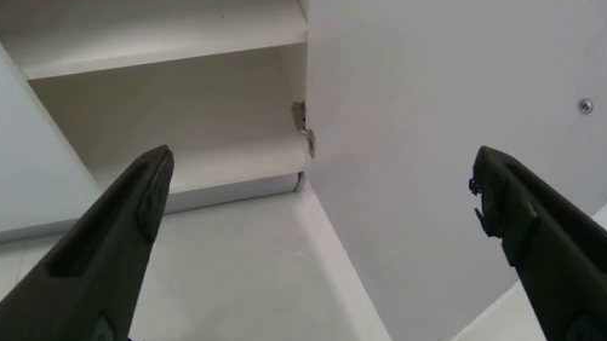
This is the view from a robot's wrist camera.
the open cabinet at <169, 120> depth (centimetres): 76.7
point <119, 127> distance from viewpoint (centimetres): 75.4
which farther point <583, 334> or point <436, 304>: point <436, 304>
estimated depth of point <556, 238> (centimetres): 8.3
